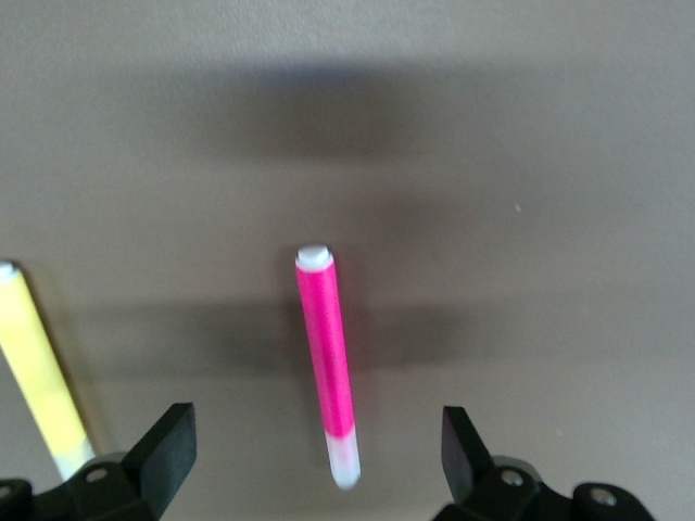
| the magenta pen at column 327, row 359 span across | 1.6 cm |
| direct distance the yellow pen at column 38, row 376–the magenta pen at column 327, row 359 | 13.0 cm |
